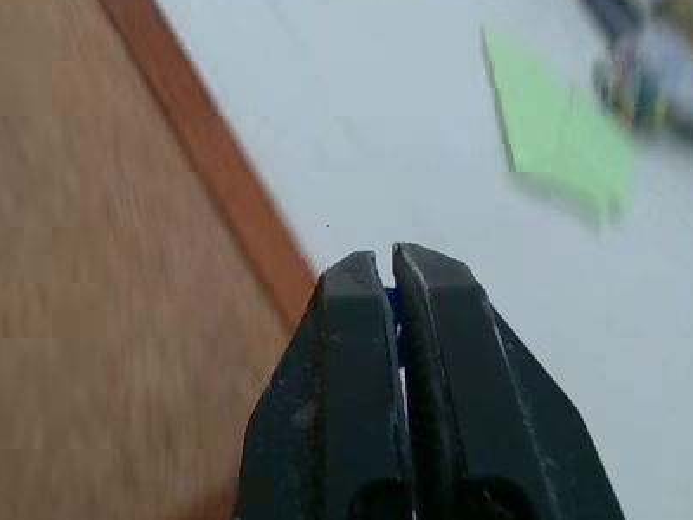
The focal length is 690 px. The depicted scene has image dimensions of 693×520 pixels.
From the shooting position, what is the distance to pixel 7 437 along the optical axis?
0.140 meters

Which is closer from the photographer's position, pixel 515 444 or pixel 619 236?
pixel 515 444

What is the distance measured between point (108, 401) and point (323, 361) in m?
0.100

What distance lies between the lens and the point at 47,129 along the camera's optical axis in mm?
174

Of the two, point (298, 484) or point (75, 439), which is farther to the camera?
point (75, 439)

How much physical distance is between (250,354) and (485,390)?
122mm

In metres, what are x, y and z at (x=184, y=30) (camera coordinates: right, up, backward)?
(-0.057, 0.080, -0.231)

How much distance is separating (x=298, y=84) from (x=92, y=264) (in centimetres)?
12.3

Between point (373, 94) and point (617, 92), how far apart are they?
0.238 m

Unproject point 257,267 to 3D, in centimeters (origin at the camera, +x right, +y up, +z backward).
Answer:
(-2.6, -0.2, -19.4)

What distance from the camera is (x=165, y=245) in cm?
18.0

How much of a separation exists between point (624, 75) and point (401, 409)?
0.456 meters

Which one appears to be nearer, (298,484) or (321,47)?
(298,484)

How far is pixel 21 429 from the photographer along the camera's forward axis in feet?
0.466

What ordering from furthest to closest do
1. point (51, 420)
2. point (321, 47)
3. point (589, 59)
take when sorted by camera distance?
point (589, 59) > point (321, 47) > point (51, 420)

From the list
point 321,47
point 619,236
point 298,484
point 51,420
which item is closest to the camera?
point 298,484

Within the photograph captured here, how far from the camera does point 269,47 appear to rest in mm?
256

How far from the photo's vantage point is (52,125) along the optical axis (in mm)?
175

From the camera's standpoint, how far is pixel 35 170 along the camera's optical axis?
0.168 metres

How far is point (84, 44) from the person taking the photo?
19.2 cm

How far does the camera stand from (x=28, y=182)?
0.542 ft

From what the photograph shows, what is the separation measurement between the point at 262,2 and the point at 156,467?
186 mm

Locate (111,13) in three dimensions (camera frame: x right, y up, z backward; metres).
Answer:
(-0.072, 0.076, -0.201)
